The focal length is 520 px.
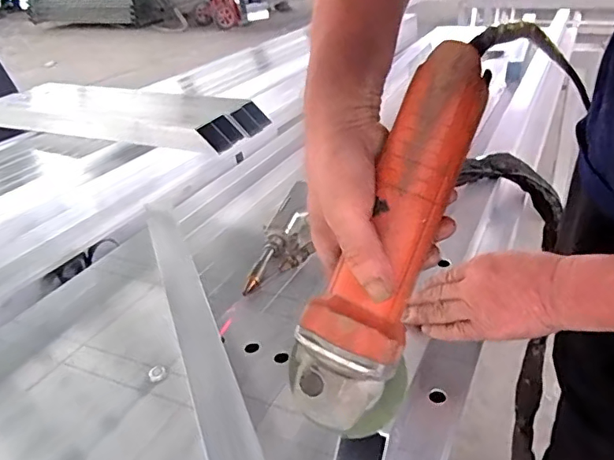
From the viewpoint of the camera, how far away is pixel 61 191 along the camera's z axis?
81.7 cm

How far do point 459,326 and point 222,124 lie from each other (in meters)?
0.549

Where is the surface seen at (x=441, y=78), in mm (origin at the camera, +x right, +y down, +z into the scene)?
(86, -97, 325)

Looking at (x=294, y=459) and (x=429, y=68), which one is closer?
(x=429, y=68)

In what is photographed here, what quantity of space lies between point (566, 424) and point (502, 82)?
3.119 feet

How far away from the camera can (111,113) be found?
3.034ft

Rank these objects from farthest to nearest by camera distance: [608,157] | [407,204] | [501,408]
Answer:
[501,408]
[608,157]
[407,204]

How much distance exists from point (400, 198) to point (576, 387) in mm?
617

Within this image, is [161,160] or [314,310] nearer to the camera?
[314,310]

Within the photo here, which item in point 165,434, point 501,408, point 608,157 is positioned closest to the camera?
point 608,157

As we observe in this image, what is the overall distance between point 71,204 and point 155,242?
0.538ft

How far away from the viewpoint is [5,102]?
1023 millimetres

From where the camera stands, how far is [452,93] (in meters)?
0.322

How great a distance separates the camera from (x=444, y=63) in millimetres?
325

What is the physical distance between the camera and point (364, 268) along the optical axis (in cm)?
31.8

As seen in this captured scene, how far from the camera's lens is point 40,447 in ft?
1.587

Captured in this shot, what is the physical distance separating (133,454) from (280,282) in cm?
26.0

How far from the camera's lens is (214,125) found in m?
0.852

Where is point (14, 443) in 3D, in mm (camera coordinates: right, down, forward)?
(-264, 194, 488)

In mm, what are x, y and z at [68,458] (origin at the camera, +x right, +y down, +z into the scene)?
(-208, 201, 470)

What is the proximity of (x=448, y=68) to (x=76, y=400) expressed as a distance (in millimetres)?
463

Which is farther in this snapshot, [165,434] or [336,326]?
[165,434]

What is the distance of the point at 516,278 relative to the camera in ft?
1.416
